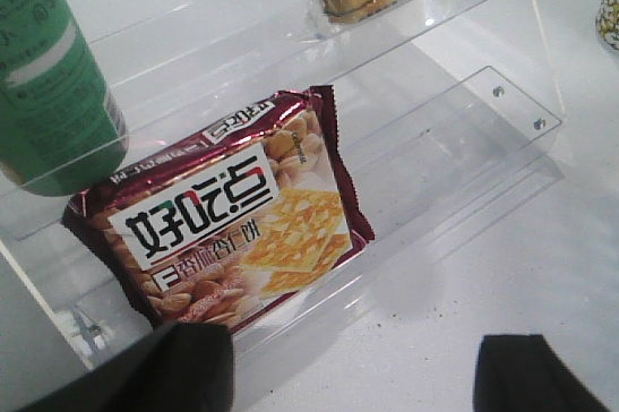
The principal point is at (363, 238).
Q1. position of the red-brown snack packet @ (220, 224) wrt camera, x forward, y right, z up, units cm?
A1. [28.6, -7.4, 0.7]

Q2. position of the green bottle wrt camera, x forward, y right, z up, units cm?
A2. [25.3, -13.6, 5.5]

